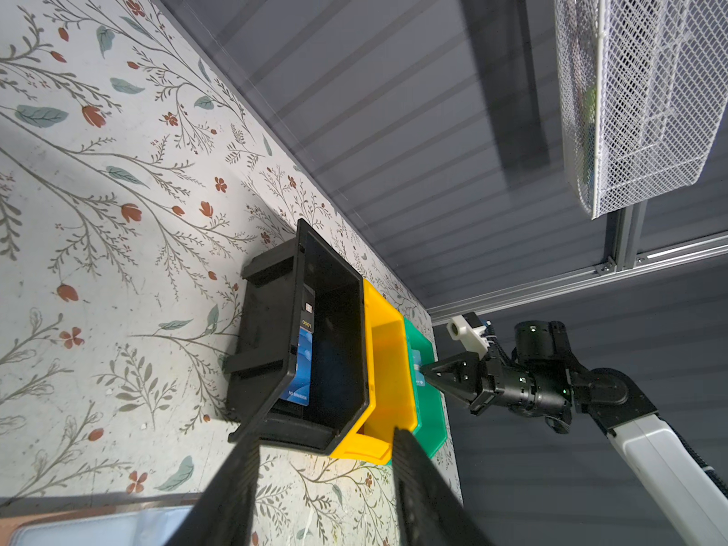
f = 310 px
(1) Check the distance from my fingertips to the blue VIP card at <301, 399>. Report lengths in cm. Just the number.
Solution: 22.1
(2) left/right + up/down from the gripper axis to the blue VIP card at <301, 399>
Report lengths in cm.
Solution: left: 2.2, down: 15.4
